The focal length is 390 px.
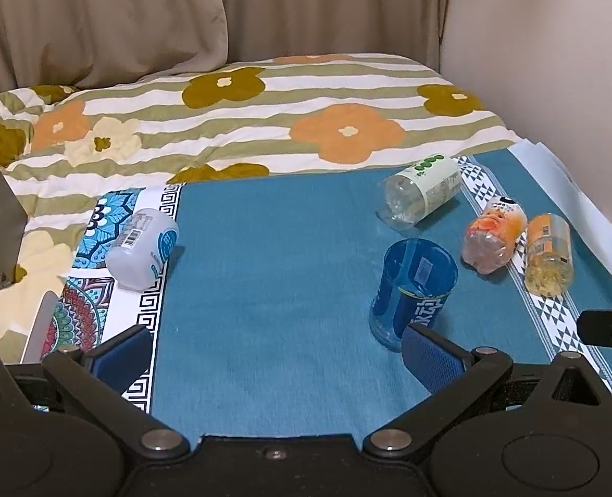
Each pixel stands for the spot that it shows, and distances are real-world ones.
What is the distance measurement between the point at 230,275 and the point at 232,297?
0.097ft

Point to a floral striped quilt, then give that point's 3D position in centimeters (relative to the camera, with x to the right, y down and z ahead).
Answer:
[232, 111], at (-20.4, -38.5, 103.5)

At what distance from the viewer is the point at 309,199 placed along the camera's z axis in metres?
0.500

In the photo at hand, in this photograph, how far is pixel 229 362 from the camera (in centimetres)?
34.4

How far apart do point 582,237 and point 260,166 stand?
67.5 cm

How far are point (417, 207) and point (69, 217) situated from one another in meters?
0.741

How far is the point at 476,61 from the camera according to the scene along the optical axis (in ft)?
3.974

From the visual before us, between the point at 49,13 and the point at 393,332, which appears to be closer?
the point at 393,332

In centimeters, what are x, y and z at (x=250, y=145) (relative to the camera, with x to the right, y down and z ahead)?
(-13.3, -25.2, 92.2)

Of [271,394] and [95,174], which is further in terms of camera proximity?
[95,174]

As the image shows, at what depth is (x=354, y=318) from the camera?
0.377 m

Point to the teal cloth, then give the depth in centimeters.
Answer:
[274, 273], 41.8 centimeters

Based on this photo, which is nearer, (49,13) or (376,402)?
(376,402)

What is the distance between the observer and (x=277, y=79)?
1136mm

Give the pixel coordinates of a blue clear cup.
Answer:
[412, 289]

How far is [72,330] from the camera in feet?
1.165

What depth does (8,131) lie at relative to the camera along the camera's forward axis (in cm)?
99.8

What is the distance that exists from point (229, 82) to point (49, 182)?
632 millimetres

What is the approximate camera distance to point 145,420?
0.211 ft

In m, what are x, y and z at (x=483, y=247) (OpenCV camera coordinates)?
(0.189, -0.001, 0.383)
